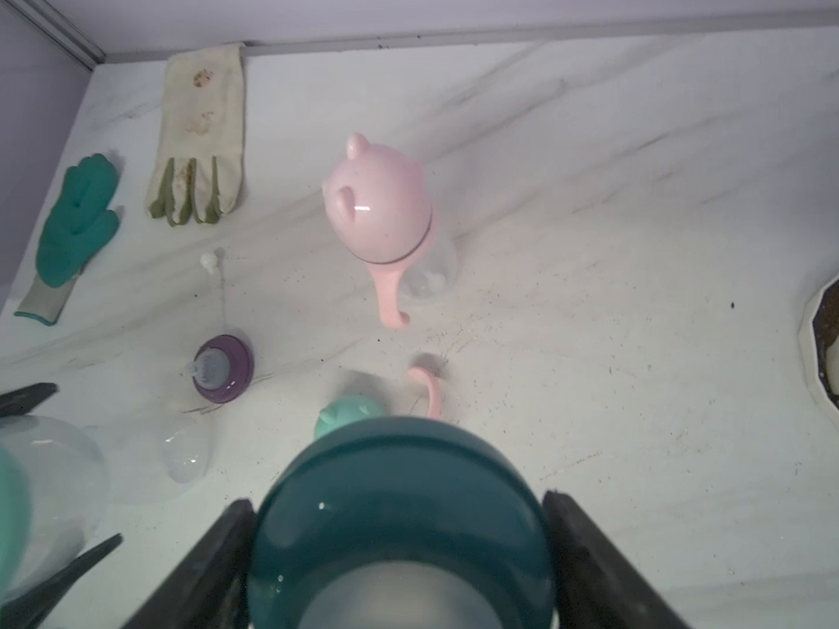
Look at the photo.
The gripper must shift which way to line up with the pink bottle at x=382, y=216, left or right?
left

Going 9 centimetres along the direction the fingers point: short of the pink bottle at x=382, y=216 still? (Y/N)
Y

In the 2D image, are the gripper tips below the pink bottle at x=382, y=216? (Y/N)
Y

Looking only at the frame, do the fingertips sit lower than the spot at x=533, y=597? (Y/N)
N

